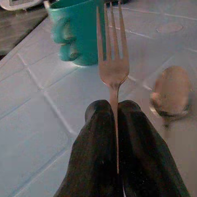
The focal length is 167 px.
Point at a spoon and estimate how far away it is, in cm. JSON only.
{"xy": [170, 93], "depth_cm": 16.2}
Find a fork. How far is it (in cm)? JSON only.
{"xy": [112, 62], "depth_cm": 12.4}
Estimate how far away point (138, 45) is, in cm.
27.7
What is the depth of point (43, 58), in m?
0.310
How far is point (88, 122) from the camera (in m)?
0.075
